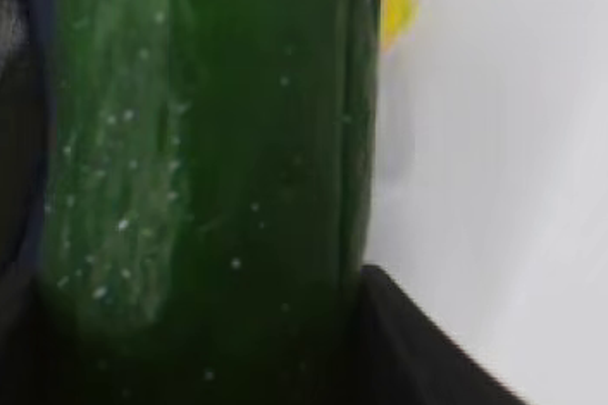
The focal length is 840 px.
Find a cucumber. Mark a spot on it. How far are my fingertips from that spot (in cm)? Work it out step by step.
Where the fingertips would meet: at (190, 325), depth ≈ 12.1 cm
Cucumber: at (207, 195), depth ≈ 9.6 cm
Ahead = object depth - fingertip depth = 9.6 - 12.1 = -2.5 cm
Right of the fingertips ≈ 0.2 cm
Down from the fingertips ≈ -2.0 cm
Straight-line distance = sqrt(ahead^2 + right^2 + down^2) = sqrt((-2.5)^2 + 0.2^2 + (-2.0)^2) = 3.2 cm
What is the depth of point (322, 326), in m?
0.102
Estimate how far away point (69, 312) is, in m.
0.102
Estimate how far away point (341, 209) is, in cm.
10.7
